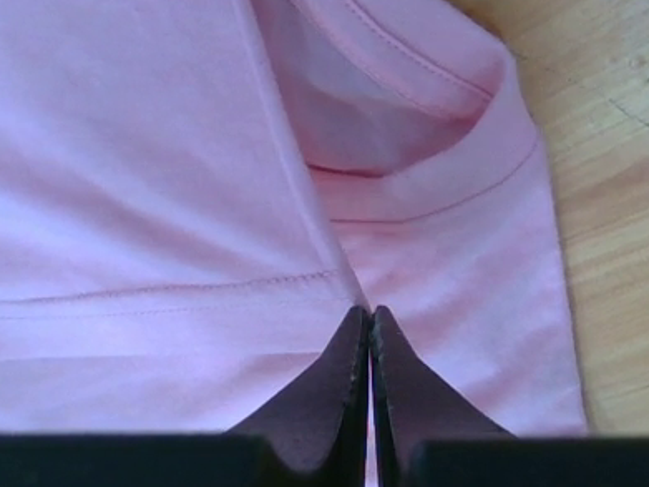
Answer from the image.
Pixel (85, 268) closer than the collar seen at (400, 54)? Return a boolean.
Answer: False
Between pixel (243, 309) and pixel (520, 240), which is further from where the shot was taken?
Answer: Pixel (243, 309).
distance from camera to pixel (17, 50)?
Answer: 17.4 cm.
